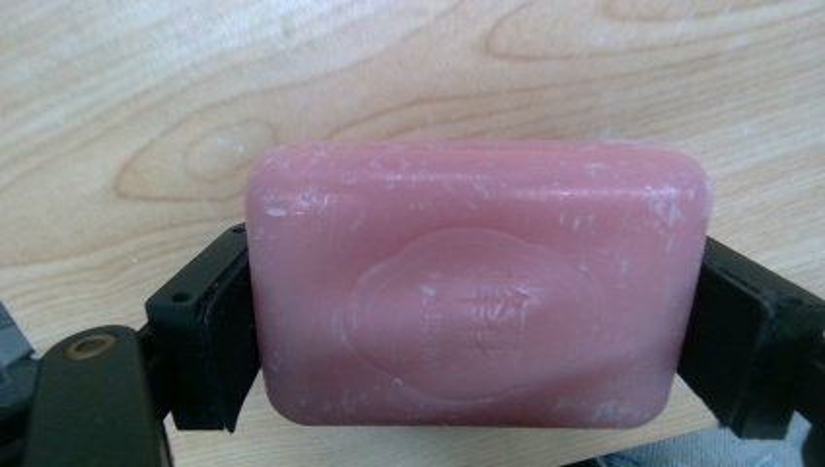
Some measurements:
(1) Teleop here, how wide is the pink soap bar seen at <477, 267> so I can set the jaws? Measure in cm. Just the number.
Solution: 4.9
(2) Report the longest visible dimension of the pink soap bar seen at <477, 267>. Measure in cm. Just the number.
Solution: 7.2
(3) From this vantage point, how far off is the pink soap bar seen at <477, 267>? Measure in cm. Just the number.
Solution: 6.6
